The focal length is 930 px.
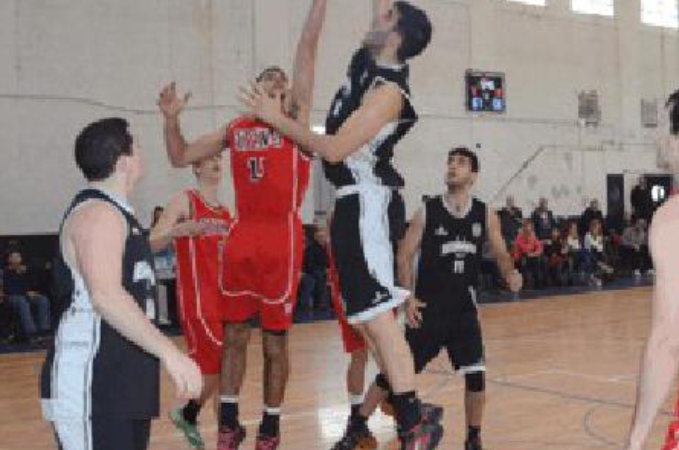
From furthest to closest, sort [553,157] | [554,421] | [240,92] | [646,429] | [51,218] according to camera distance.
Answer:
1. [553,157]
2. [51,218]
3. [554,421]
4. [240,92]
5. [646,429]

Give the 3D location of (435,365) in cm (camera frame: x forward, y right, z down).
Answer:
(939, 98, 143)

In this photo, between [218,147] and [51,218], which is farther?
[51,218]

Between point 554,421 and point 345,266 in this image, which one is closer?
point 345,266

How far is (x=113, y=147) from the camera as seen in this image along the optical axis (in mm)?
3001

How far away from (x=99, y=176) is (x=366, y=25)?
621 inches

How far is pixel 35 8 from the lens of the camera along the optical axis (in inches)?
584

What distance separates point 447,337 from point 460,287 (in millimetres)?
308

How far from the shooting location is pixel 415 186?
18.7m

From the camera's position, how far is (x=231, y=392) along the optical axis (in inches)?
213

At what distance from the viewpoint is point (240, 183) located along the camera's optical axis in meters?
5.11

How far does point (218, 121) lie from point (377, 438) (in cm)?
1099

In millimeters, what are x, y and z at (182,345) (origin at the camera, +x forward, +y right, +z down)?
(11987, -2011, 1550)

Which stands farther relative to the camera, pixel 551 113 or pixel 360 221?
pixel 551 113

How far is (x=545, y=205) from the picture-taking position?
1933 cm

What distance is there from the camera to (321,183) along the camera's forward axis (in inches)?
672

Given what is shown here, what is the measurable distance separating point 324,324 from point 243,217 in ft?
28.5

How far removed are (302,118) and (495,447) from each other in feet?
8.76

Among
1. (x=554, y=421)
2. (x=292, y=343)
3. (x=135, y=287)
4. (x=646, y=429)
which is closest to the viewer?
(x=646, y=429)

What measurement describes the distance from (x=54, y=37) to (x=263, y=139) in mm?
11072

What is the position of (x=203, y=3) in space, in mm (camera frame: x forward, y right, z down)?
(16324, -2351, -3845)

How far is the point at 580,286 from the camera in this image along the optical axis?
61.5 ft

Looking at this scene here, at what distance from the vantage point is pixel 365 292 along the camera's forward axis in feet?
13.5
